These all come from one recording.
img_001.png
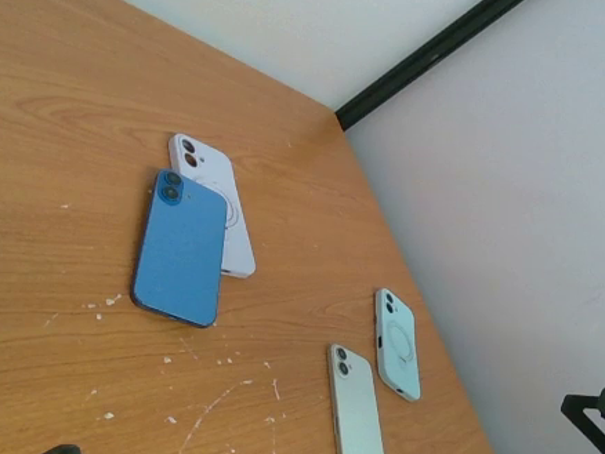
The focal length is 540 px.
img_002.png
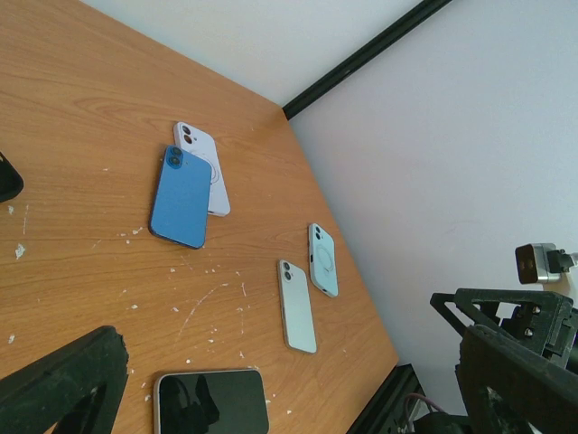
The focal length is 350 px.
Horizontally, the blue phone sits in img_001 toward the left.
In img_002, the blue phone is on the left.
